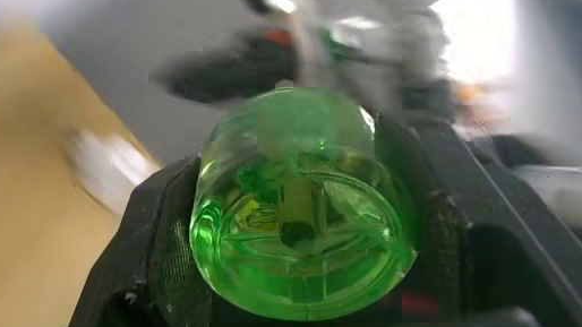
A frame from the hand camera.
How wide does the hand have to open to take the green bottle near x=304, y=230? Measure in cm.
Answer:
4 cm
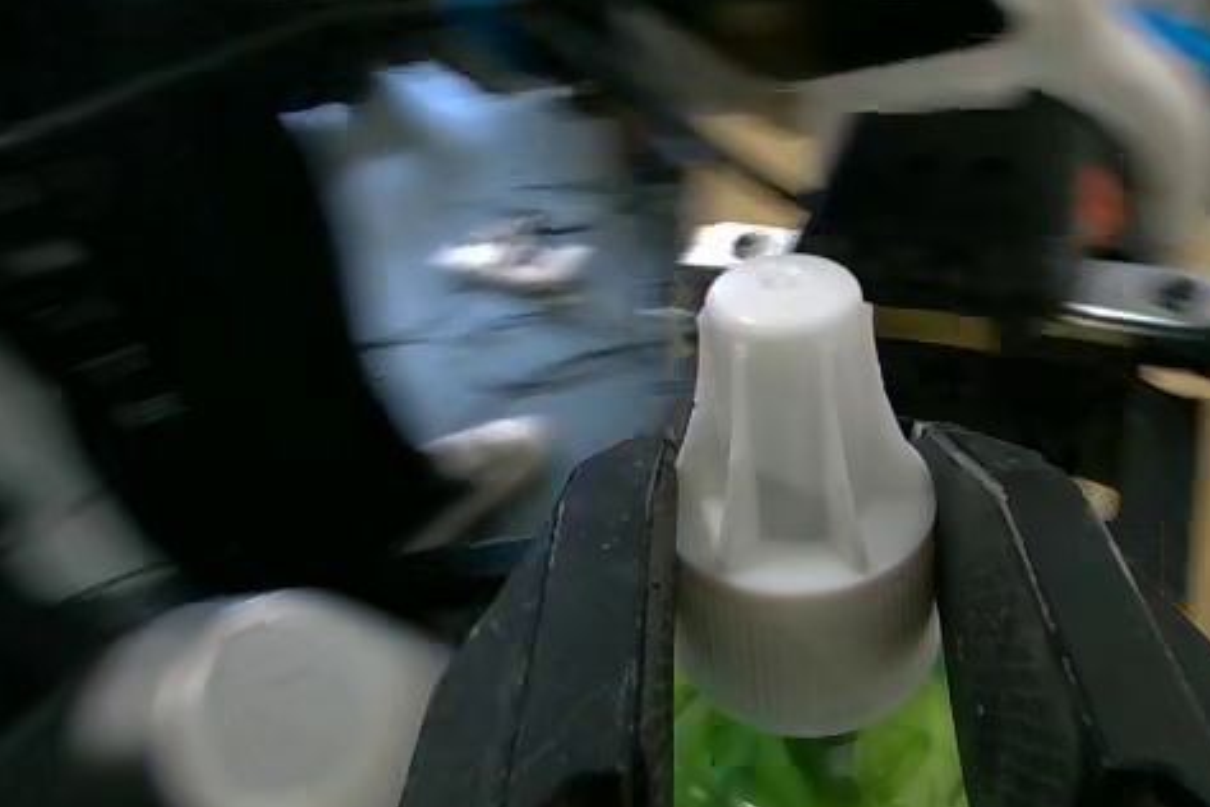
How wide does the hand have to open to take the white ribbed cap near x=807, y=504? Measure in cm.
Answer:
2 cm
